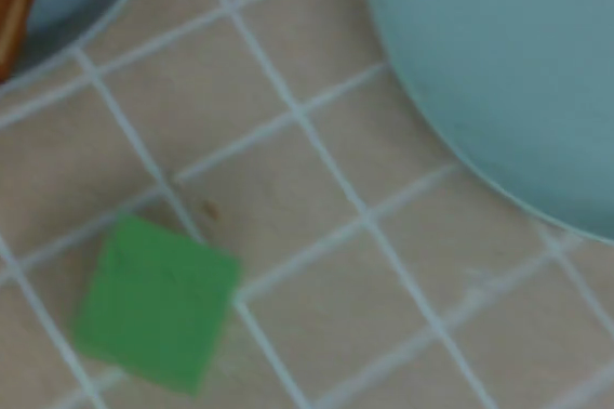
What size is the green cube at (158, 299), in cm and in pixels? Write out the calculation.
Actual size ≈ 3.8 cm
Edge pixels: (129, 371), (184, 238)
Size in the image = √((184 - 129)² + (371 - 238)²) = 144 px
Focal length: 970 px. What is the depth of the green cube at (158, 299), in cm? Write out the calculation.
Distance = focal length × actual size / size in the image = 970 × 3.8 / 144 = 25.6 cm
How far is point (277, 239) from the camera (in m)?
0.30
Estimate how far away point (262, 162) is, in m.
0.30
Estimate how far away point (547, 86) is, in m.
0.33
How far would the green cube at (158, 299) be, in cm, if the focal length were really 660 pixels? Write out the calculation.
Distance = focal length × actual size / size in the image = 660 × 3.8 / 144 = 17.4 cm
